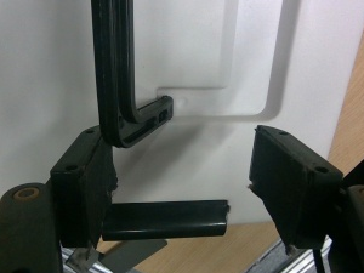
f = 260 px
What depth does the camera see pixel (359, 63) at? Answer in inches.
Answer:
Roughly 6.2 inches from the viewpoint.
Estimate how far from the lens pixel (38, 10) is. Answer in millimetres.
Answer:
Roughly 102 millimetres from the viewpoint.
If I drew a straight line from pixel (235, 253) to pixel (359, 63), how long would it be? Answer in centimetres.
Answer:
Best guess: 14.4 centimetres.
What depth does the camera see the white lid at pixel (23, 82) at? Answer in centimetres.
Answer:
Its depth is about 10.9 centimetres.
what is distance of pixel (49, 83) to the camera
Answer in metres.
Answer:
Maybe 0.112 metres.
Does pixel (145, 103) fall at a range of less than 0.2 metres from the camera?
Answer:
yes
